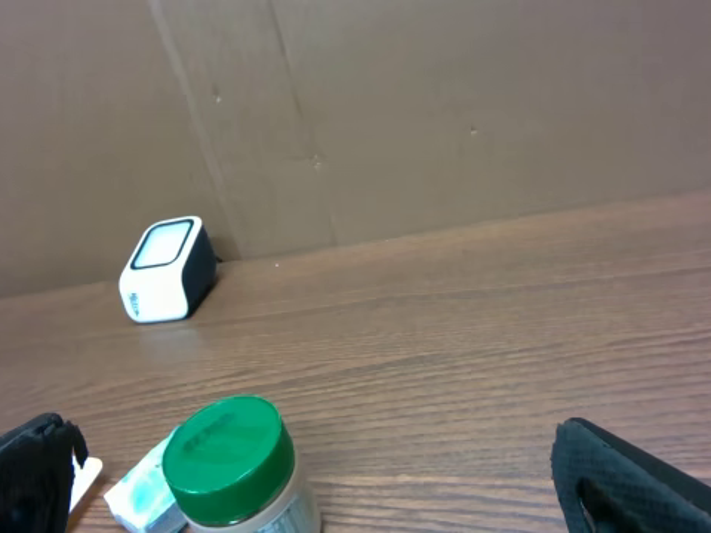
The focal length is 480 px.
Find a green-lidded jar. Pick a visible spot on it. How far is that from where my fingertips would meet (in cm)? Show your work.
Where the fingertips would meet: pixel (323, 440), depth ≈ 9.5 cm
Green-lidded jar: pixel (242, 490), depth ≈ 22.3 cm
Forward = object depth - fingertip depth = 22.3 - 9.5 = 12.8 cm
Right of the fingertips ≈ -3.8 cm
Down from the fingertips ≈ 7.1 cm
Total distance = √(forward² + right² + down²) = √(12.8² + (-3.8)² + 7.1²) = 15.1 cm
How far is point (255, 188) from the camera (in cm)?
65.5
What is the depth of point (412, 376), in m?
0.39
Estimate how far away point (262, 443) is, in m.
0.24
